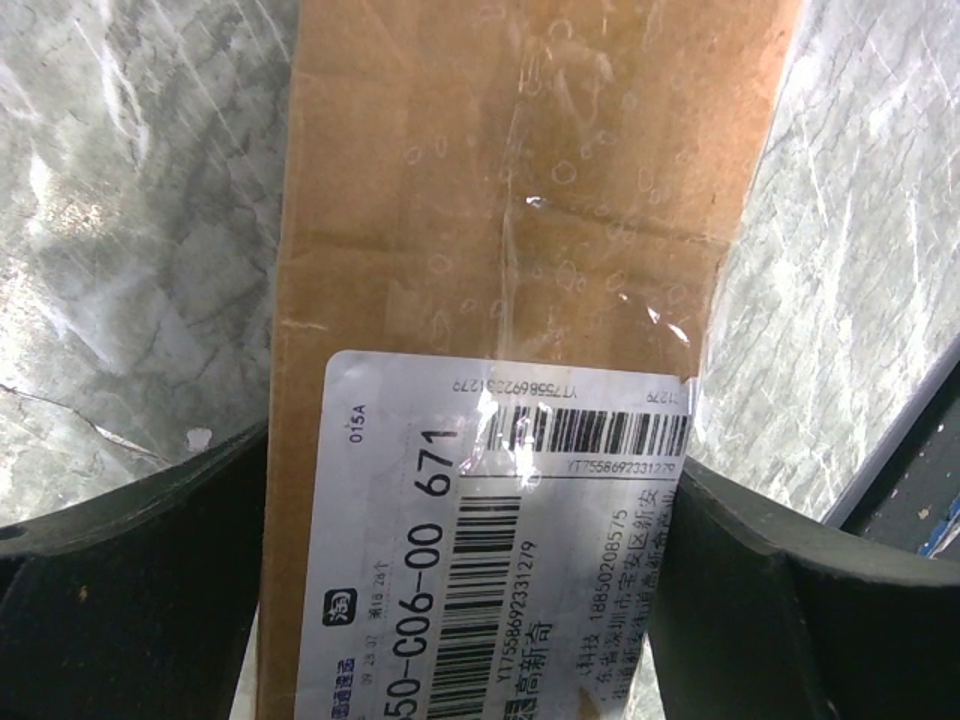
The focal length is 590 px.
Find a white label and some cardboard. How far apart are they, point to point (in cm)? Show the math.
White label: pixel (495, 495), depth ≈ 9.5 cm
Cardboard: pixel (518, 176), depth ≈ 8.5 cm
Gap in the image plane ≈ 4.9 cm
Depth gap = 9.5 − 8.5 = 1.0 cm
Total distance = √(gap in the image plane² + depth gap²) = √(4.9² + 1.0²) = 5.0 cm
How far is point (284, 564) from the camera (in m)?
0.09
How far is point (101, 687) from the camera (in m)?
0.08
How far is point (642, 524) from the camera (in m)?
0.10
